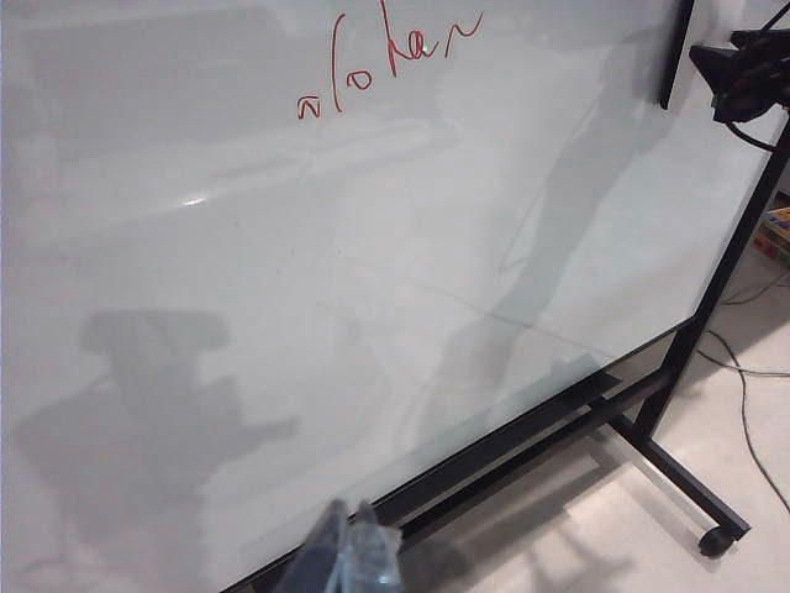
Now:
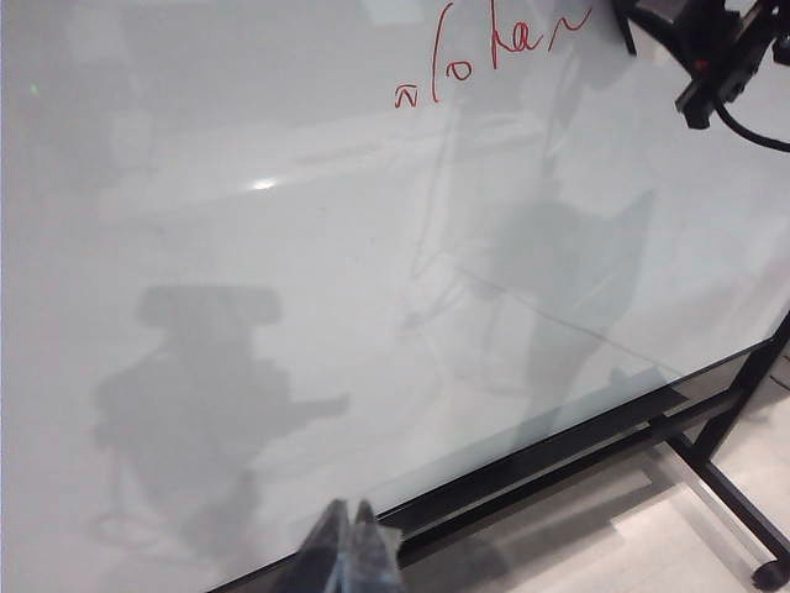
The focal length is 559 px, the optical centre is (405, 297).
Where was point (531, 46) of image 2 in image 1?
[428, 53]
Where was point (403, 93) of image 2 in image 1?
[305, 104]
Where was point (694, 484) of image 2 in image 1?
[638, 463]
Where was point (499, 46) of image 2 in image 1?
[396, 54]
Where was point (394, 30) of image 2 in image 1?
[289, 43]
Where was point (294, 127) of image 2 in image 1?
[195, 145]
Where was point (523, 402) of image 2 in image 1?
[464, 400]
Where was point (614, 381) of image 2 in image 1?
[554, 369]
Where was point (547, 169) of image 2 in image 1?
[460, 172]
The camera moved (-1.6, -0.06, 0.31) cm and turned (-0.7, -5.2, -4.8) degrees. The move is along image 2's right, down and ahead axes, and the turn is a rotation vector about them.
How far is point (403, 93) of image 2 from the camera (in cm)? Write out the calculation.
Match in image 1: (305, 104)
Lens distortion: small
Corrected for the turn = (305, 104) rotated by (0.7, 5.2, 4.8) degrees = (373, 93)
Shift in x = 373 - 403 = -30 px
Pixels from centre = 373 - 405 = -32 px
Depth = (focal length * move right - pixels from centre * move ahead) / shift = (559 * (-1.6) - (-32) * 0.31) / (-30) = (-894.4 - (-9.92)) / (-30) = -884.48 / (-30) = 29.5 cm
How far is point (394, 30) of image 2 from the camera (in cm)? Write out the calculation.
Match in image 1: (289, 43)
Lens distortion: small
Corrected for the turn = (289, 43) rotated by (0.7, 5.2, 4.8) degrees = (362, 31)
Shift in x = 362 - 394 = -32 px
Pixels from centre = 362 - 405 = -43 px
Depth = (focal length * move right - pixels from centre * move ahead) / shift = (559 * (-1.6) - (-43) * 0.31) / (-32) = (-894.4 - (-13.33)) / (-32) = -881.07 / (-32) = 27.5 cm
